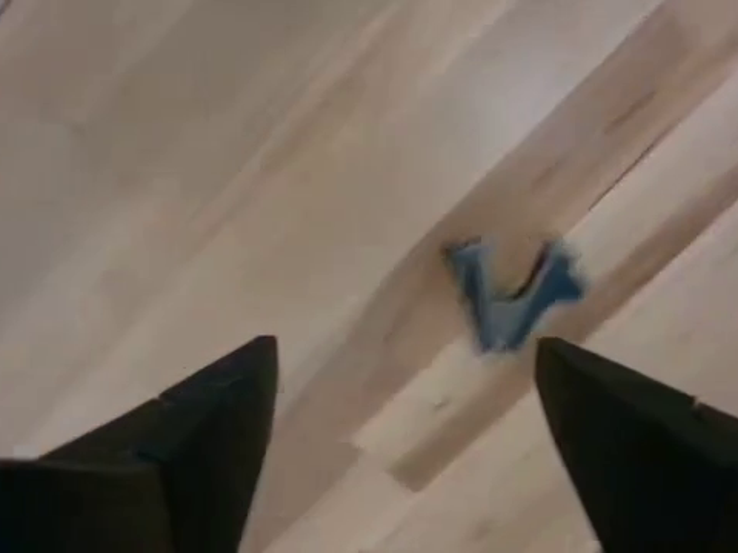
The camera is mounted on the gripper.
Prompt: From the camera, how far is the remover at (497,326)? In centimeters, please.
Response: ~21.6 cm

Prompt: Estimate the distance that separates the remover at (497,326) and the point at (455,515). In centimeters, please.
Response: ~10.1 cm

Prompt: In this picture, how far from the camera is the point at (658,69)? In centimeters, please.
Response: ~21.6 cm

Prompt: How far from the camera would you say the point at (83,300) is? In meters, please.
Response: ~0.217 m

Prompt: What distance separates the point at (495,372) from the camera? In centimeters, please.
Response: ~23.4 cm

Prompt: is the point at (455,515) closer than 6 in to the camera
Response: no

